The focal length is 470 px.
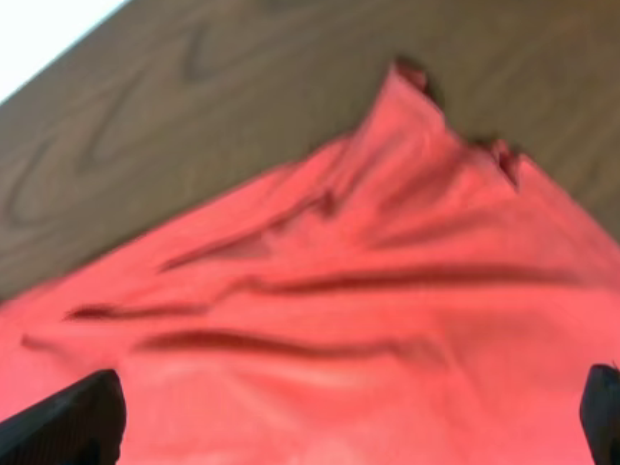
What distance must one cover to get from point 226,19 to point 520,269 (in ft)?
1.03

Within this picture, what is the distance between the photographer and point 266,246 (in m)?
0.39

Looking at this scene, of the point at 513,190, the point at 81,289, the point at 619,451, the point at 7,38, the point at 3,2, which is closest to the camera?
the point at 619,451

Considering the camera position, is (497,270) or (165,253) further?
(165,253)

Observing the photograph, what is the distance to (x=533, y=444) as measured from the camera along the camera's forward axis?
32.7 cm

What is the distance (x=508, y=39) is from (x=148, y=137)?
1.018 ft

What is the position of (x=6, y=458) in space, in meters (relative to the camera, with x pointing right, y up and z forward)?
(-0.044, -0.033, 0.071)

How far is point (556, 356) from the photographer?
0.32 metres

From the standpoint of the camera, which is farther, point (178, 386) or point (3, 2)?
point (178, 386)

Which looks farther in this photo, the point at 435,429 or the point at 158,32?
the point at 158,32

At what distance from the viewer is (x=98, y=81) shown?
444mm

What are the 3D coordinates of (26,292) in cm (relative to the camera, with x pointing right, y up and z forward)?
(-27.9, -5.9, 48.2)

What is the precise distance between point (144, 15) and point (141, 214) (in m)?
0.18

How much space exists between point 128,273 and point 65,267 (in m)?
0.07

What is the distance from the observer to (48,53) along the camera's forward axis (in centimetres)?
43.2

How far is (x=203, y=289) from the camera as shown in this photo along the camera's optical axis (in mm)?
415

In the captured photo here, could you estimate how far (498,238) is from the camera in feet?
1.09

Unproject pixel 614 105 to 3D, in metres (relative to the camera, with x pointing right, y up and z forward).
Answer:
(0.211, 0.088, 0.304)

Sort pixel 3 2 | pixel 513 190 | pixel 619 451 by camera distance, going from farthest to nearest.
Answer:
pixel 3 2 > pixel 513 190 > pixel 619 451

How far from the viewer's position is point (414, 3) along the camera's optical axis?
1.142ft

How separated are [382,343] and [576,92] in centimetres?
23.3

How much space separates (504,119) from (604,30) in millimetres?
88

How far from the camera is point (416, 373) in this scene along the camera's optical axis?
1.165ft
